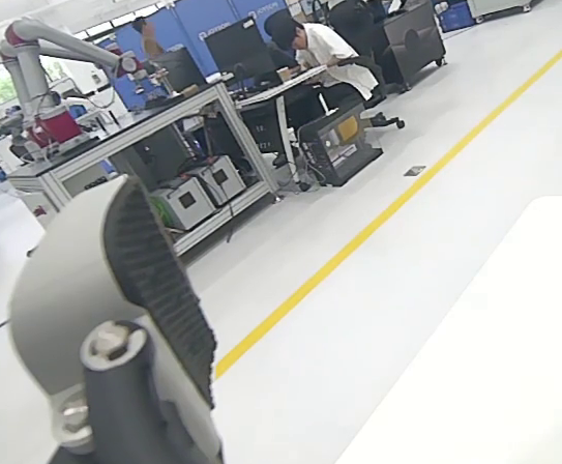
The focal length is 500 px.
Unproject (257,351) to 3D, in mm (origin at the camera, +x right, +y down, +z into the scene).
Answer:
(-94, 502, 2197)

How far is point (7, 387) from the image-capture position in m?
3.170

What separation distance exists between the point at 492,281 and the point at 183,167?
3.045 meters

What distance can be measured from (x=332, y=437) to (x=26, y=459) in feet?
4.989

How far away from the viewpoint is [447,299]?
1.823 meters

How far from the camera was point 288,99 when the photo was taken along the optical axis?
3.421 meters

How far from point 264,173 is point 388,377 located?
2.131m

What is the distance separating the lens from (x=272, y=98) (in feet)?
11.132

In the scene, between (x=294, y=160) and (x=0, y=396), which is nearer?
(x=0, y=396)

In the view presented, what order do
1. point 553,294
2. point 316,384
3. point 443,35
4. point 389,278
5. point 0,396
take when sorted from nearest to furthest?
point 553,294
point 316,384
point 389,278
point 0,396
point 443,35

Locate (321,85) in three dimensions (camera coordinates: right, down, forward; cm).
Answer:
(27.1, -102.6, 345.6)

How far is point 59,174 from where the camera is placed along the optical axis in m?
2.901

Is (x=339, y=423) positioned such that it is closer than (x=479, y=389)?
No

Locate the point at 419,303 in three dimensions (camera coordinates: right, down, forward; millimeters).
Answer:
(534, 285, 1893)

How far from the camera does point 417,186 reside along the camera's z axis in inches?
107.99

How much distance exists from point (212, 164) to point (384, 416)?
9.422 ft

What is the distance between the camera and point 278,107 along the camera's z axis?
3328 millimetres

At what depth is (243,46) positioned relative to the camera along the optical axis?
3.230 m

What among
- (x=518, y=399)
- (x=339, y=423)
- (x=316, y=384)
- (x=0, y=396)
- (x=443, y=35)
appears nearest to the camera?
(x=518, y=399)

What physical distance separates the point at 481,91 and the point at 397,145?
2.821 feet

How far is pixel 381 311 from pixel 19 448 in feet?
5.784

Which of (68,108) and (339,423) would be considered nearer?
(339,423)

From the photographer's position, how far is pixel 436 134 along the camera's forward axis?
3259 mm
